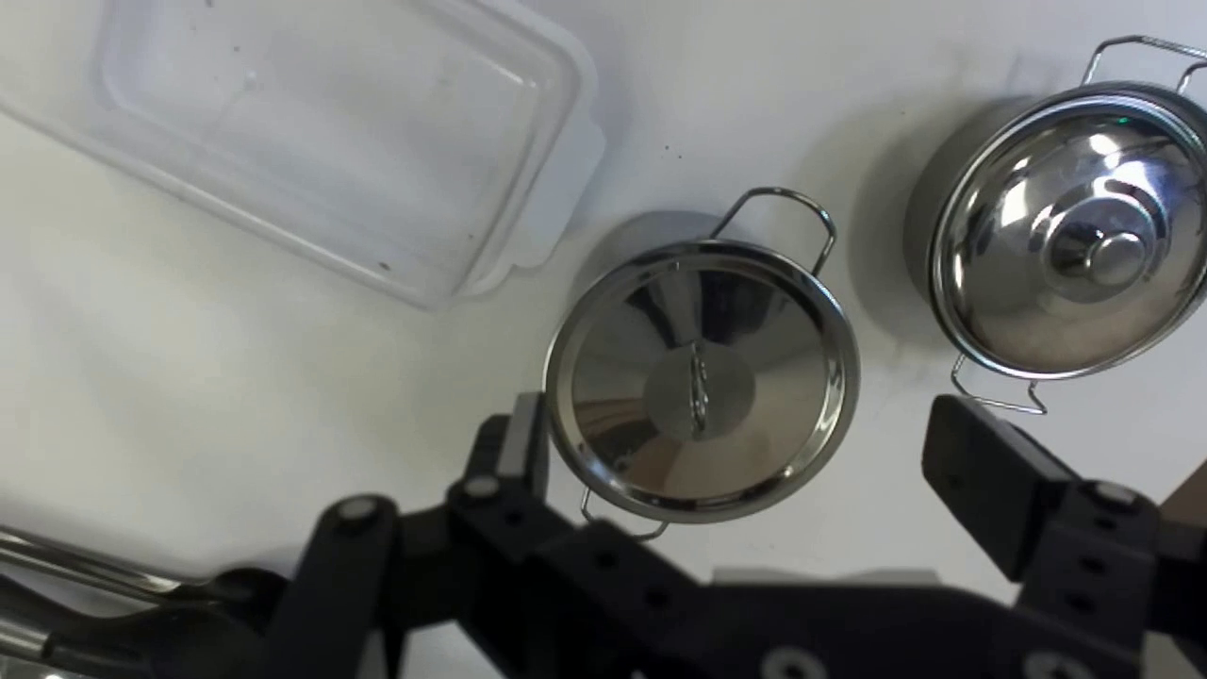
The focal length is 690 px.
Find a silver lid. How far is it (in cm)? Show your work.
Position in the image: (765, 424)
Endpoints: (680, 242), (727, 519)
Apparent span = √((727 − 680)² + (519 − 242)²) = 281 px
Actual span ≈ 9.0 cm
Distance from the camera = focal length × actual span / apparent span = 690 × 9.0 / 281 = 22.1 cm
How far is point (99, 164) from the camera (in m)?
0.266
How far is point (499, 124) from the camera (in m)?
0.258
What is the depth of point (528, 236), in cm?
27.3
